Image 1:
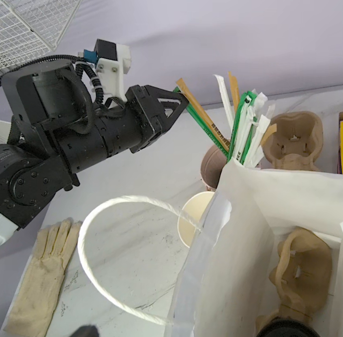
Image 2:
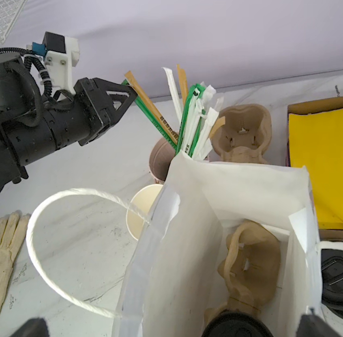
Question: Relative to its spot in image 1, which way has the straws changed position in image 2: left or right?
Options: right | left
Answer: left

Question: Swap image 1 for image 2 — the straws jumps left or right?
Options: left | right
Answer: left

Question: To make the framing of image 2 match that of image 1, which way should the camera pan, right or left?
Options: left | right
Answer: left

